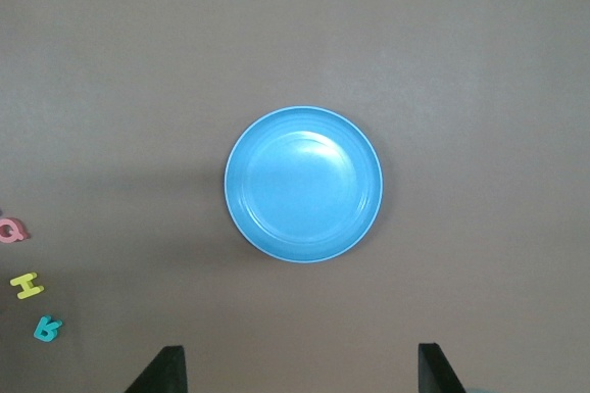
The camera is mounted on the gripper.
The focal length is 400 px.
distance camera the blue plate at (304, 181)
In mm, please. about 512 millimetres
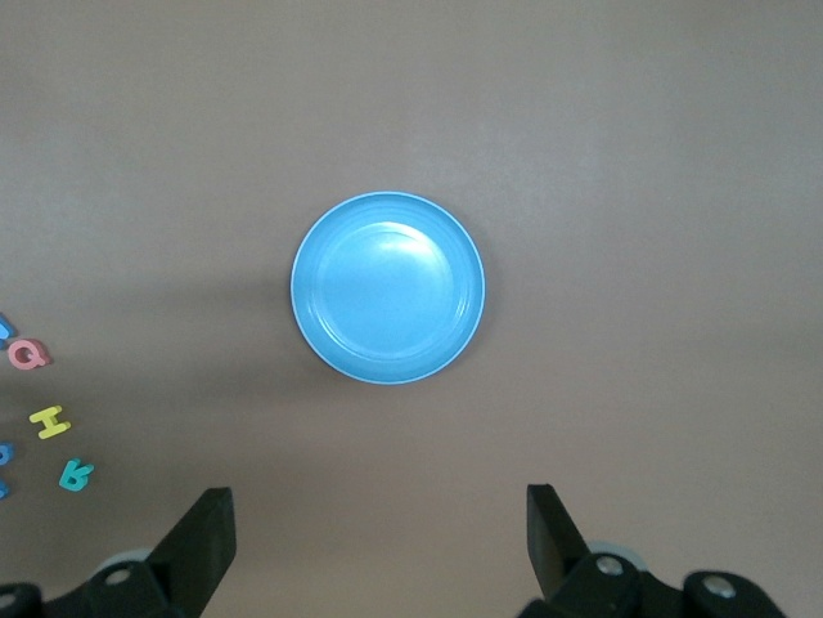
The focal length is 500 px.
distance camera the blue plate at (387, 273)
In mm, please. about 523 millimetres
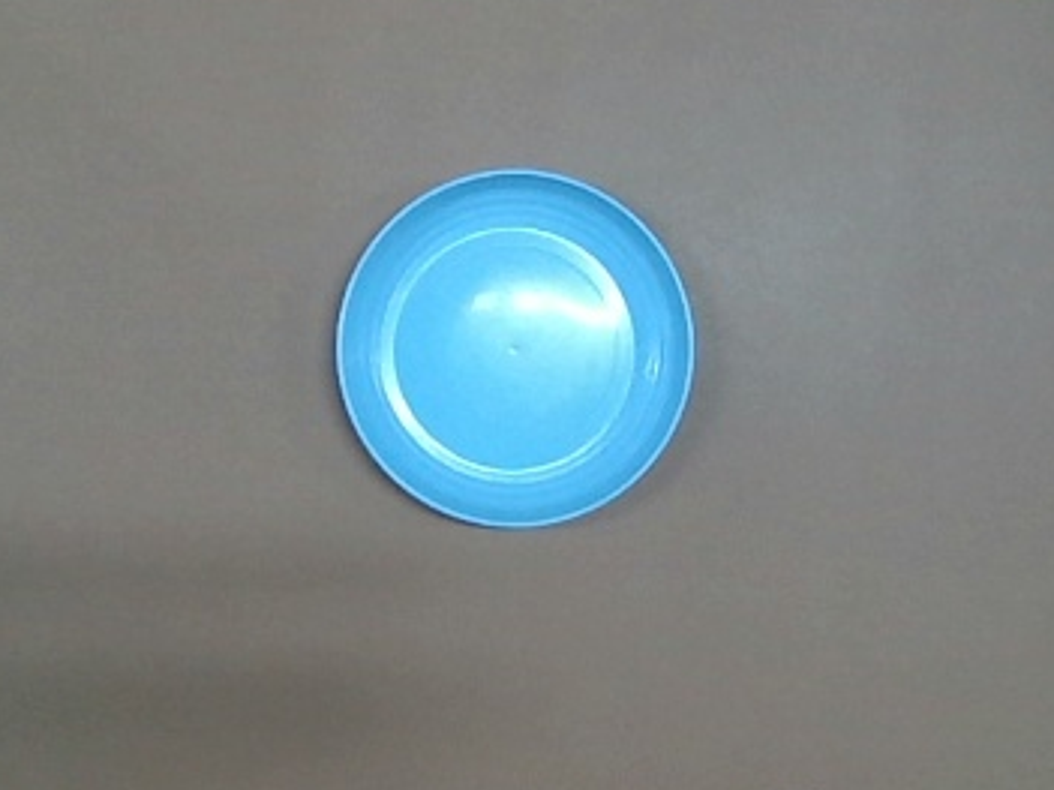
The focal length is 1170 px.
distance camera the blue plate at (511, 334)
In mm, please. about 661 millimetres
